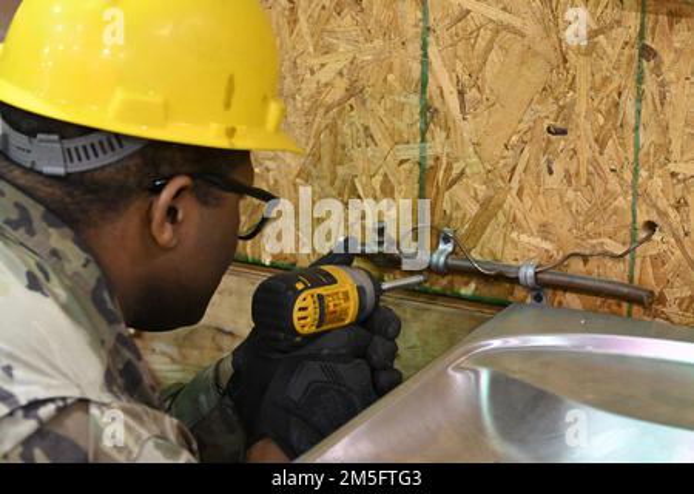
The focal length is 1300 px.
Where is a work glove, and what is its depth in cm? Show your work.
Position in the image: (312, 378)
Edges: (238, 414), (398, 334)
Apparent size = √((398 − 238)² + (414 − 334)²) = 179 px
Actual size ≈ 13.6 cm
Distance from the camera = focal length × actual size / apparent size = 1300 × 13.6 / 179 = 98.8 cm
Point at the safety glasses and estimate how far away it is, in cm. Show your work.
Position in the image: (249, 201)
Edges: (158, 179), (270, 215)
Apparent size = √((270 − 158)² + (215 − 179)²) = 118 px
Actual size ≈ 11.9 cm
Distance from the camera = focal length × actual size / apparent size = 1300 × 11.9 / 118 = 131.1 cm
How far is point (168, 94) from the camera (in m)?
0.87
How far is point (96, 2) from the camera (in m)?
0.85
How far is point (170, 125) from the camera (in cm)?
86.7
